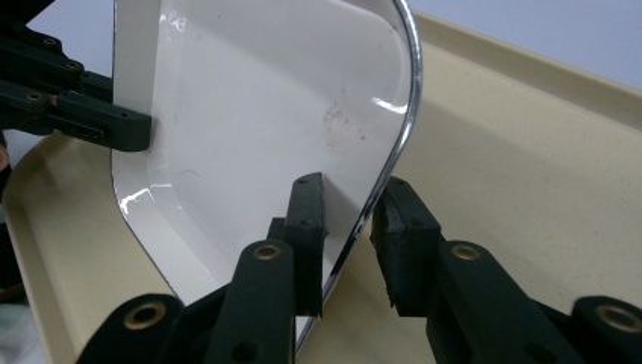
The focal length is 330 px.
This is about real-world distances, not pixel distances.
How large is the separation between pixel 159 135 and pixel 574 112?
204 millimetres

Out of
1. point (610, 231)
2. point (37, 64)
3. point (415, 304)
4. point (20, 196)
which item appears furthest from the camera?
point (20, 196)

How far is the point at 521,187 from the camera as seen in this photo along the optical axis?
0.139 meters

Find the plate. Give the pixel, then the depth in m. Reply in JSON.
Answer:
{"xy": [250, 129], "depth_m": 0.128}

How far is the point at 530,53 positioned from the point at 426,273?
134 mm

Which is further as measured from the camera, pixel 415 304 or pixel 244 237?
pixel 244 237

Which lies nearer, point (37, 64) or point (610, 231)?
point (610, 231)

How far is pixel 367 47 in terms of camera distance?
9.0 cm

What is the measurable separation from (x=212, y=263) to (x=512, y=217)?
13.8 centimetres

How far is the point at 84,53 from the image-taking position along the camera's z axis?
1.021ft

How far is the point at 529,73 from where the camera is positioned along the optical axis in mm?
154

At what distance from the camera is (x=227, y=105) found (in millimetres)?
138

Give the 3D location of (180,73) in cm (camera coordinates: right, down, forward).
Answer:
(-6.9, -5.3, 16.2)

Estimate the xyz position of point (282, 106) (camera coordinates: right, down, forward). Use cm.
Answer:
(-1.3, -2.6, 11.3)

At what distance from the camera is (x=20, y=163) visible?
24.1cm

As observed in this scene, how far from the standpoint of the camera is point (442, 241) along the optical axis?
0.238 feet

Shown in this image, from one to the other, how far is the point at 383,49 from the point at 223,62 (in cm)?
7.7

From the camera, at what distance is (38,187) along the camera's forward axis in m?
0.241
